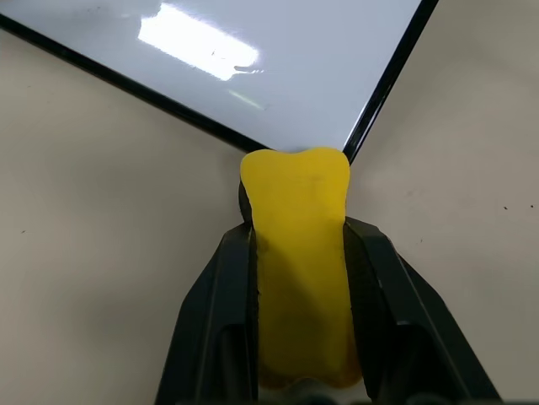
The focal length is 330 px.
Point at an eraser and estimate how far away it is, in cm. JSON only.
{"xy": [299, 252], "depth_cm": 8.8}
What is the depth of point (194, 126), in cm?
11.5
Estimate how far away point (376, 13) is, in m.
0.099
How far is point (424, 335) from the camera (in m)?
0.060
